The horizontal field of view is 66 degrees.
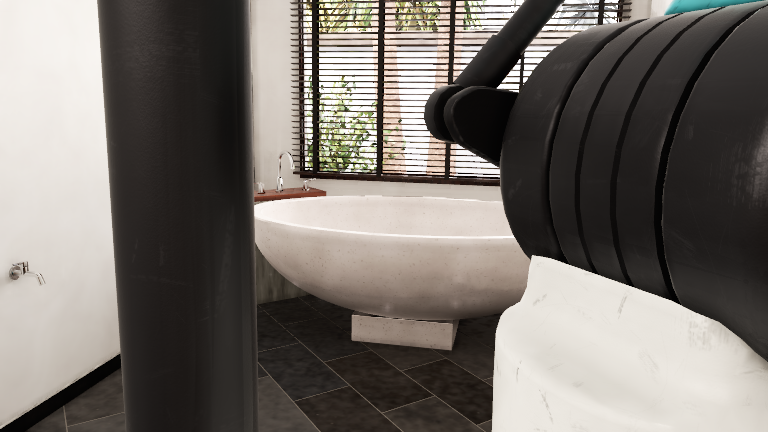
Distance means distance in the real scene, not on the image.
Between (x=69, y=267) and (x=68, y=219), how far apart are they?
215 millimetres

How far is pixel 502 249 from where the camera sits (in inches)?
113.22

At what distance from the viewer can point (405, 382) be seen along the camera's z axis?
114.65 inches

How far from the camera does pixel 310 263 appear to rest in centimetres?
308.9

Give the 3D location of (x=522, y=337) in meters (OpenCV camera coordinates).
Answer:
(0.057, 0.050, 0.244)

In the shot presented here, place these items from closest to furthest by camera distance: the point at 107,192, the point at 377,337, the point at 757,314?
the point at 757,314 < the point at 107,192 < the point at 377,337

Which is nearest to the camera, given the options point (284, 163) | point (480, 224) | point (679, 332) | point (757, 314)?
point (757, 314)

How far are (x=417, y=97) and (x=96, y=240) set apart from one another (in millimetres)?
5320

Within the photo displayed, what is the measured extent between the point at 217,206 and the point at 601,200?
13.4 cm

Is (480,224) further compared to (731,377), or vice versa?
(480,224)

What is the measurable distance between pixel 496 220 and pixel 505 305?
0.932m

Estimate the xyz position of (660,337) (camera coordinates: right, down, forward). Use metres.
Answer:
(0.091, 0.040, 0.196)

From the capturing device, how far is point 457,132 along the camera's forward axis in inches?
10.05

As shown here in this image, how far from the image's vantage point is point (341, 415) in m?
2.594

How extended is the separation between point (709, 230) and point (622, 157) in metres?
0.038

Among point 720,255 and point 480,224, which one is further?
point 480,224

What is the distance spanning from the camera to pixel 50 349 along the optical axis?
8.400ft

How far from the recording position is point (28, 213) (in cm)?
240.3

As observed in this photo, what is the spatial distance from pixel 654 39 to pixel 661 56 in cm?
1.2

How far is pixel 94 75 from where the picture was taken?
2737 mm

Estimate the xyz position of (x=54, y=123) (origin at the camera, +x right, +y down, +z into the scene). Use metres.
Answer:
(-1.392, -0.391, 2.513)

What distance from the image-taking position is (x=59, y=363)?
2617 millimetres

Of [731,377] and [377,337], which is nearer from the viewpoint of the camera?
[731,377]
